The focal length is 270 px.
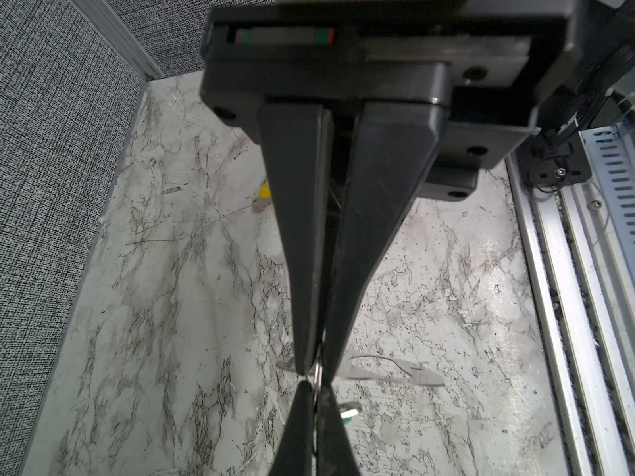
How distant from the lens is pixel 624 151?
34.5cm

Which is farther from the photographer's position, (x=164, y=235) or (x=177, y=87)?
(x=177, y=87)

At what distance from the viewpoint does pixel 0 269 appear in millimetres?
408

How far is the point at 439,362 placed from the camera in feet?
1.024

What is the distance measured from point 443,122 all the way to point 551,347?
348 mm

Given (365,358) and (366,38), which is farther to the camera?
(365,358)

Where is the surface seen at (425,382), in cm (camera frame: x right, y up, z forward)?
(12.5, -15.8, 30.9)

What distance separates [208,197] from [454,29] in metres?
0.468

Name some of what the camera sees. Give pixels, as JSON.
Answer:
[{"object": "yellow-tagged key", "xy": [262, 195]}, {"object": "green-tagged key", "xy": [349, 411]}]

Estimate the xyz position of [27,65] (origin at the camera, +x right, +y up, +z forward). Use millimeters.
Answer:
(-499, 277, 454)

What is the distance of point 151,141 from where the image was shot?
0.564 metres

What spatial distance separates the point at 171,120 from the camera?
1.874ft

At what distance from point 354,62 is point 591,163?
0.444 meters

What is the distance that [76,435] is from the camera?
0.382m

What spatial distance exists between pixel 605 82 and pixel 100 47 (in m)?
0.846

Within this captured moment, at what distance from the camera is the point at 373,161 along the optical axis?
7.0 centimetres

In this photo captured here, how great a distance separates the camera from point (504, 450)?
0.273 m

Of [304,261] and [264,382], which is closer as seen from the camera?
[304,261]
